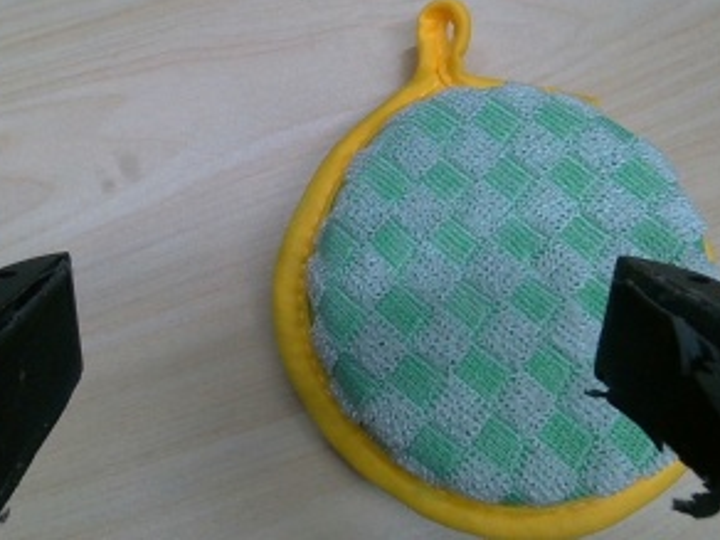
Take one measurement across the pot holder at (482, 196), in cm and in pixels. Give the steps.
True size ≈ 12.4 cm
Edge pixels: (388, 488), (626, 131)
Size in the image = √((626 - 388)² + (488 - 131)²) = 429 px
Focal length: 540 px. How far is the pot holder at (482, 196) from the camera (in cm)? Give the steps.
Depth = focal length × true size / size in the image = 540 × 12.4 / 429 = 15.6 cm
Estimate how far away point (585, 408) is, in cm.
14.1
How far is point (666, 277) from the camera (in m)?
0.080
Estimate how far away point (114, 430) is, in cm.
15.7
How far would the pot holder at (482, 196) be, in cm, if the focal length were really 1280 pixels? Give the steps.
Depth = focal length × true size / size in the image = 1280 × 12.4 / 429 = 37.0 cm
